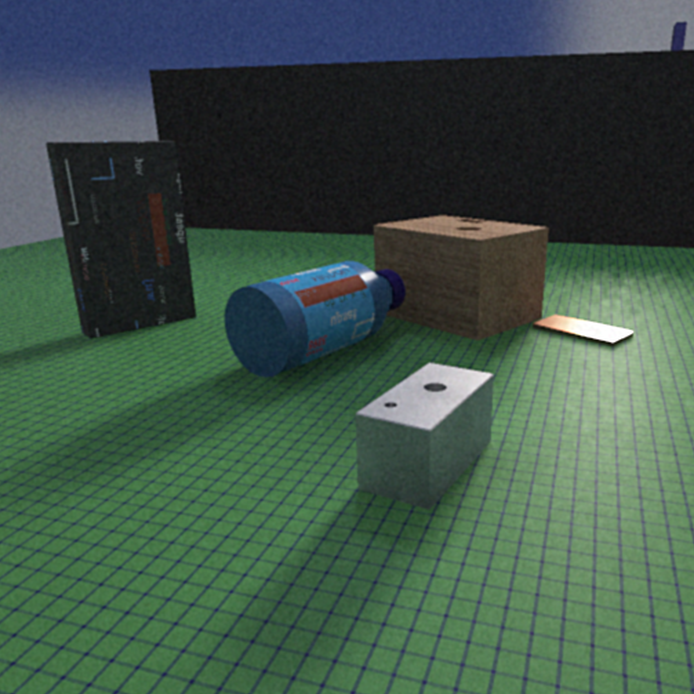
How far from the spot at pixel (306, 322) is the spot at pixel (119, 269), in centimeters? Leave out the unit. 17
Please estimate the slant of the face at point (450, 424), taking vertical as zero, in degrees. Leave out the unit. 1
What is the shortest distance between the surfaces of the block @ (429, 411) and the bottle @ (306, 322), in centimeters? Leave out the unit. 9
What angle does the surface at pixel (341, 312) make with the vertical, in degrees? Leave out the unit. 12
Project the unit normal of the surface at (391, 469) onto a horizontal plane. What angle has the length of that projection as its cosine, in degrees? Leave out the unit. 0
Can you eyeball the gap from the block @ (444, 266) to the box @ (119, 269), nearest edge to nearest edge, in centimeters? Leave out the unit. 14
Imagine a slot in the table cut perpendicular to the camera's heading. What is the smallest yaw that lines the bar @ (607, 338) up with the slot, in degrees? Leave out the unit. 49
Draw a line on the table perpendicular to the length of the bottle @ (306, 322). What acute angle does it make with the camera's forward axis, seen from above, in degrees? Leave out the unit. 50
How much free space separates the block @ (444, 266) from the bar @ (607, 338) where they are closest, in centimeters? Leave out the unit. 1
